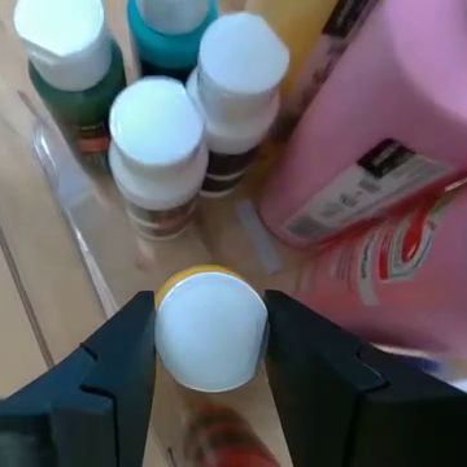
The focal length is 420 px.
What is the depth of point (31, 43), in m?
0.124
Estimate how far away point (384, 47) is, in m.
0.090
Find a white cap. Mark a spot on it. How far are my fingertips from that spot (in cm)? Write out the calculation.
Where the fingertips would meet: pixel (214, 305), depth ≈ 10.9 cm
White cap: pixel (59, 25), depth ≈ 12.4 cm
Forward = object depth − fingertip depth = 12.4 − 10.9 = 1.5 cm
Right of the fingertips ≈ -4.5 cm
Down from the fingertips ≈ -8.0 cm
Total distance = √(forward² + right² + down²) = √(1.5² + (-4.5)² + (-8.0)²) = 9.3 cm
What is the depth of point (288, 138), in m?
0.180
